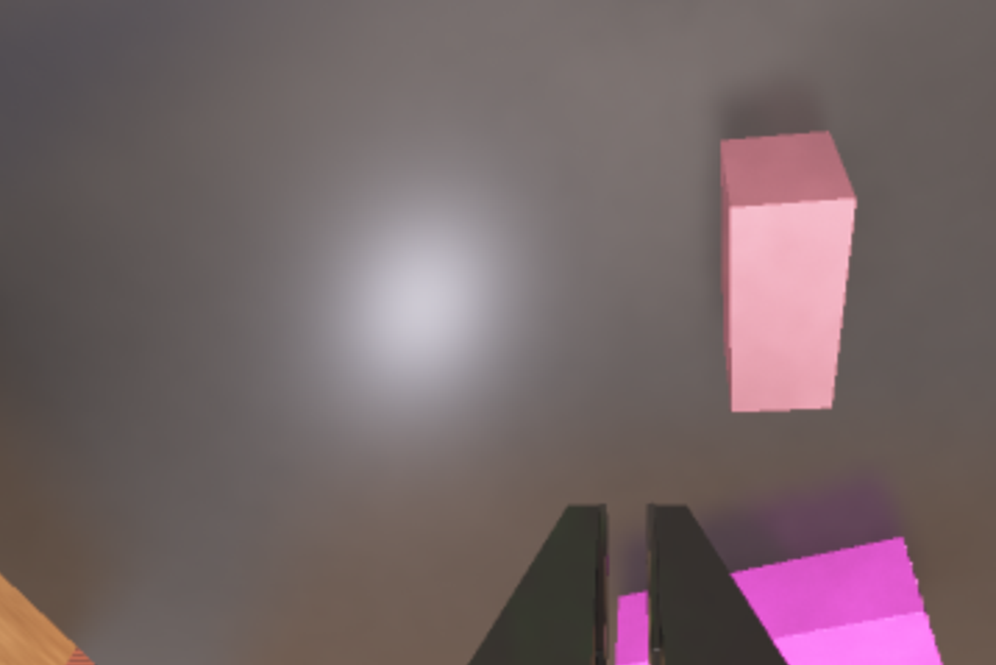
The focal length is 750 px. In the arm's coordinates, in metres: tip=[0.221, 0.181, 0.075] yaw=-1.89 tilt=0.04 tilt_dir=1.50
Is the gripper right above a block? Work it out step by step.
Block: at (783, 268)
Spot straight below the gripper: (641, 143)
Gap right in the image ≈ 0.046 m
Gap up in the image ≈ -0.021 m
Image right, in the arm's axes = (cos(yaw), sin(yaw)) = (cos(-1.89), sin(-1.89)) = (-0.314, -0.949)
Image up, in the arm's axes = (-sin(yaw), cos(yaw)) = (0.949, -0.314)
Move = gap right × image right + gap up × image up = 0.046 × (-0.314, -0.949) + (-0.021) × (0.949, -0.314) = (-0.034, -0.037) m
Goal = tip + move = (0.221, 0.181) + (-0.034, -0.037) = (0.187, 0.144) m
Length of the move = √((-0.034)² + (-0.037)²) = 0.050 m
Lined up (within 0.02 m)? 0.050 ≥ 0.02, so no
